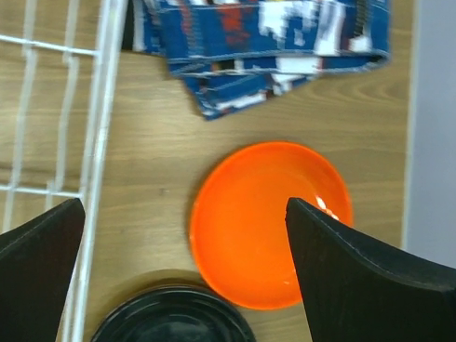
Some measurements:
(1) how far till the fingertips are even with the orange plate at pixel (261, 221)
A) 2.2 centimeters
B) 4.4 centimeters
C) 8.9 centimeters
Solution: C
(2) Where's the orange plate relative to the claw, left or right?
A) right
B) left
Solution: A
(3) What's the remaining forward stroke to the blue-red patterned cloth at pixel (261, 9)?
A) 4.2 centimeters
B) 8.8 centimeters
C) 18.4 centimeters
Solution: C
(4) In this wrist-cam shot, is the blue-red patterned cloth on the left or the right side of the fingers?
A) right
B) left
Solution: A
